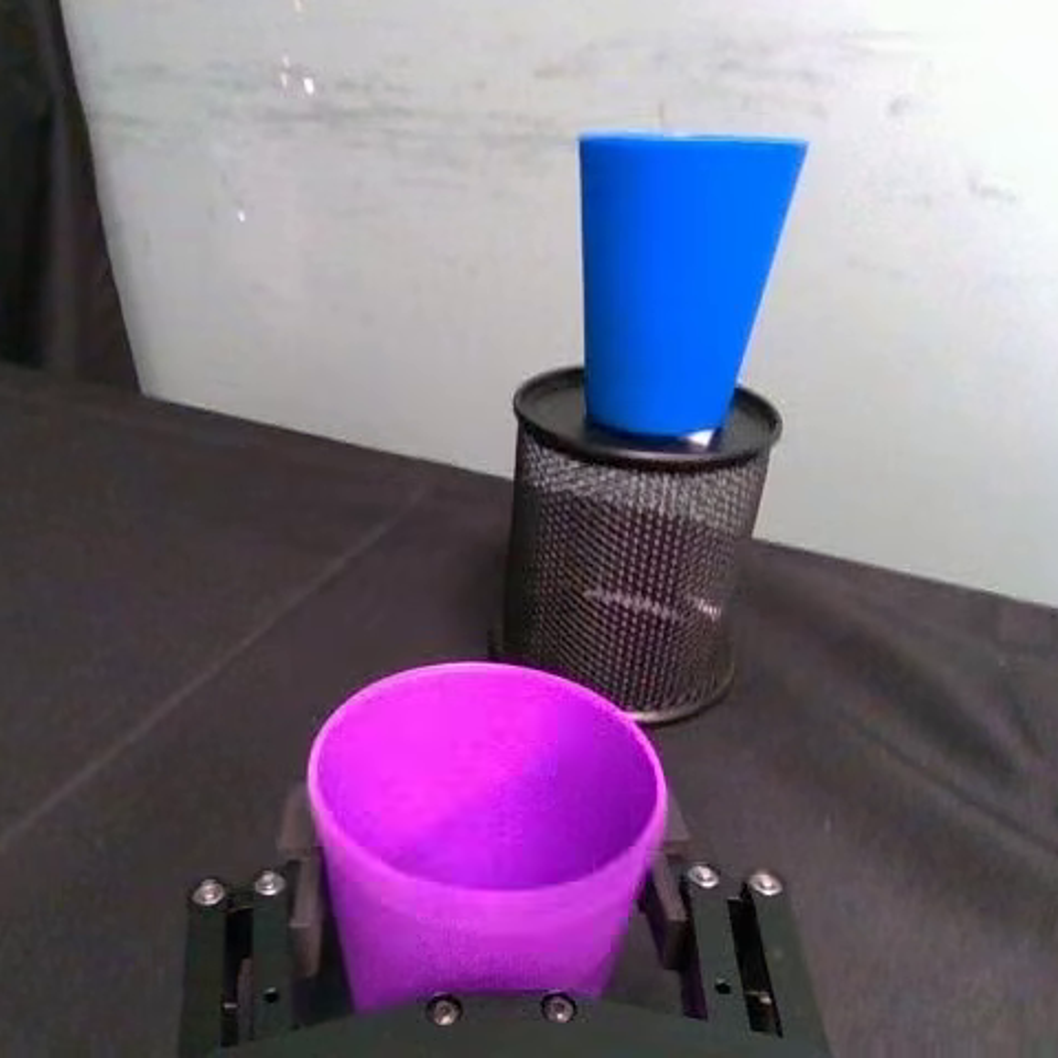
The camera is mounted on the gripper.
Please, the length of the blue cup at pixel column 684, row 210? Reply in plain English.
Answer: The true length of the blue cup at pixel column 684, row 210, not its pixel size, is 8.2 cm.
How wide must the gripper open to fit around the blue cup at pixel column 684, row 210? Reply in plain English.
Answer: The width of the blue cup at pixel column 684, row 210 is 5.0 cm.
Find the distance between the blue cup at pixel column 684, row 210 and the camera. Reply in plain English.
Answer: Measured from the camera, the blue cup at pixel column 684, row 210 is 22.7 cm away.
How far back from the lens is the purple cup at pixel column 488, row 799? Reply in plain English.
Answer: The camera is separated from the purple cup at pixel column 488, row 799 by 16.5 cm.
